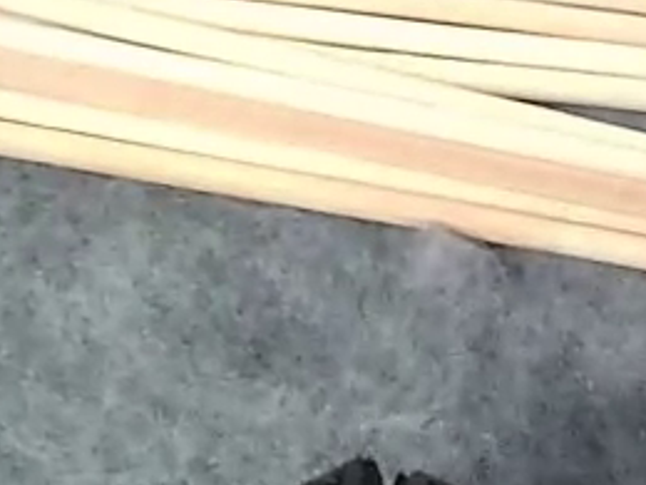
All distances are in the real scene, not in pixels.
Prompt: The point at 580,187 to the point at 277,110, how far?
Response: Roughly 2.1 inches in a straight line.

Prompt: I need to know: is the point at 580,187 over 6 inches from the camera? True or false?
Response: True

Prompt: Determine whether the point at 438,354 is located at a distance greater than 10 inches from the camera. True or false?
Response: False

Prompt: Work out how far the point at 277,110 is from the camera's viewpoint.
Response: The point at 277,110 sits about 7.5 inches away.

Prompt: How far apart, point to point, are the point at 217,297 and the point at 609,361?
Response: It's about 2.6 inches.

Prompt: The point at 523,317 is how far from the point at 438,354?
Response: Approximately 0.6 inches.

